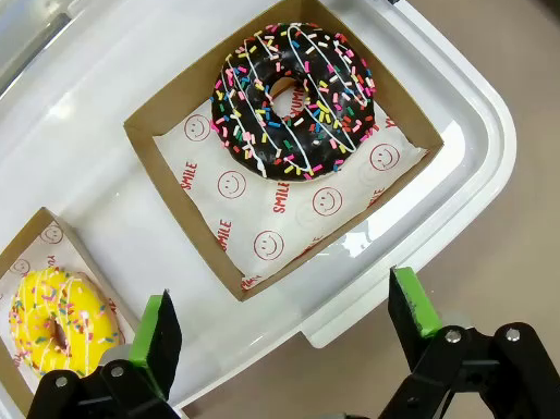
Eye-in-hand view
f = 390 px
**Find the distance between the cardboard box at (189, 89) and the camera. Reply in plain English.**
235 millimetres.

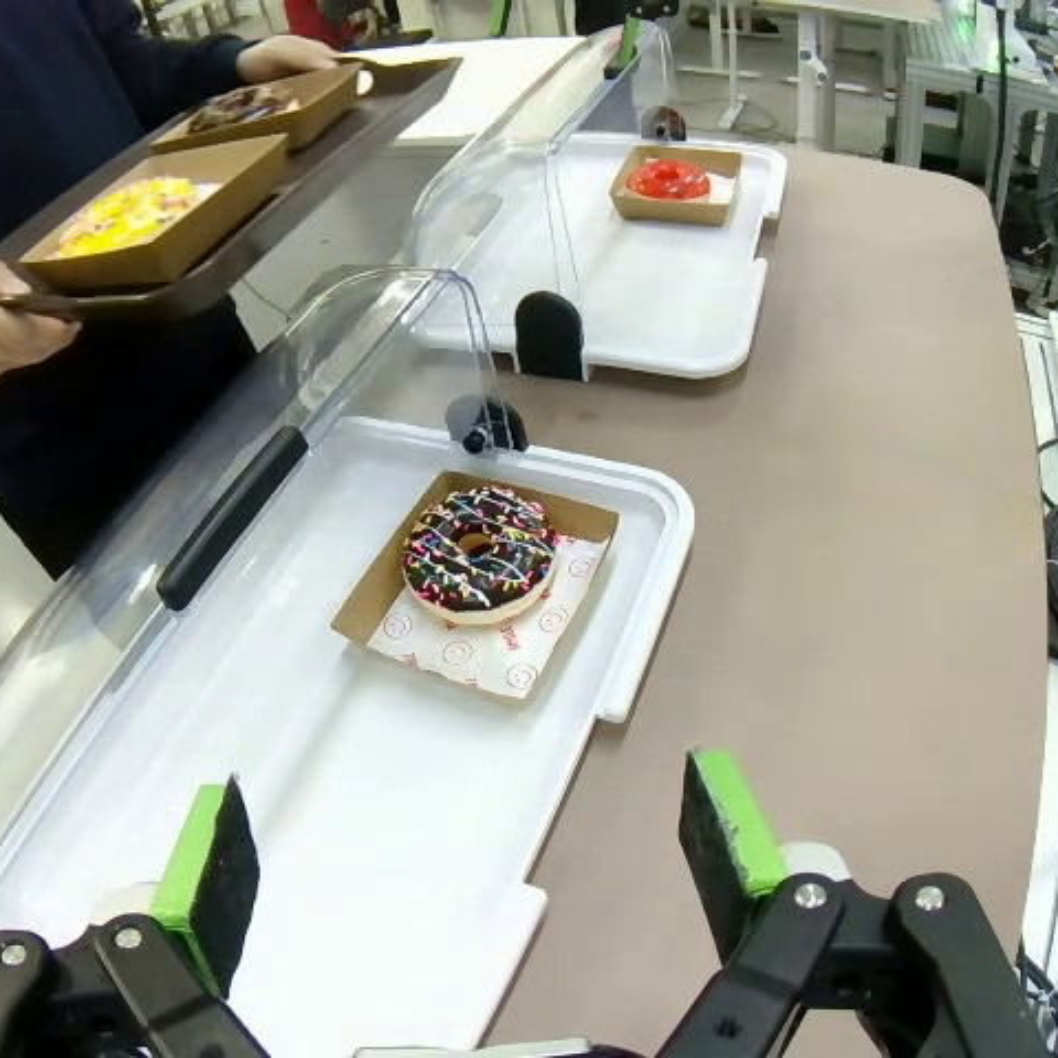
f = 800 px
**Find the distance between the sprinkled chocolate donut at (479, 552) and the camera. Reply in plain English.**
479 millimetres.

